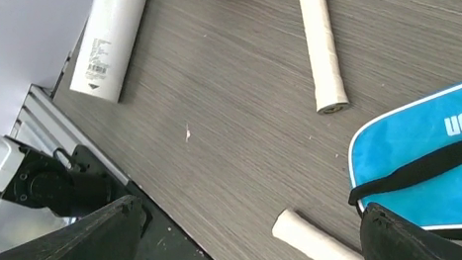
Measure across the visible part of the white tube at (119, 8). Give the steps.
Physical size ≈ 6.3 cm
Endpoints: (94, 1), (141, 14)
Apparent size = √((141 − 94)² + (14 − 1)²) = 49 px
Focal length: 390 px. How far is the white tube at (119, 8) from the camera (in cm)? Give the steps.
Depth = focal length × physical size / apparent size = 390 × 6.3 / 49 = 50.1 cm
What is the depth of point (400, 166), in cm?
32.4
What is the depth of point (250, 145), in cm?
43.1
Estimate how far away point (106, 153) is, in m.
0.568
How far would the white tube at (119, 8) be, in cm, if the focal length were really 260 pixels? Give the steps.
Depth = focal length × physical size / apparent size = 260 × 6.3 / 49 = 33.4 cm
